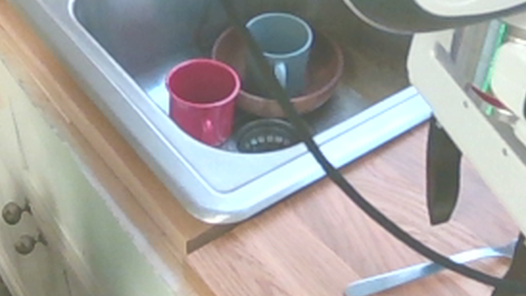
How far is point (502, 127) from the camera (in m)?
0.43
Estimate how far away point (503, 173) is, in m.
0.43
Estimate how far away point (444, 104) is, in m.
0.49
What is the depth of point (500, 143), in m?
0.43
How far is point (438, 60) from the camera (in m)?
0.49
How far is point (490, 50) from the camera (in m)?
0.39
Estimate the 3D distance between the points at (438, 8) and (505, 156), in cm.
15.0
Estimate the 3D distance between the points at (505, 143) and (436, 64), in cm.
8.2
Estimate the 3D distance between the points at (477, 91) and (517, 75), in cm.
4.9
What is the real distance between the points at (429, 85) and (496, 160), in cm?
8.2
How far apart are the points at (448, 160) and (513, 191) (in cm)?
9.4
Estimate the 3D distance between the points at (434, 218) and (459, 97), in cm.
12.4
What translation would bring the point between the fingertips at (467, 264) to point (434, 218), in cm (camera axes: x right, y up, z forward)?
-1.6, 2.6, 2.7
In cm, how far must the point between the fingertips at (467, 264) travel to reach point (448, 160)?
7.5
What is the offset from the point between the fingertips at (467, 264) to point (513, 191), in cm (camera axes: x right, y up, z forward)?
-0.5, 7.0, -9.9
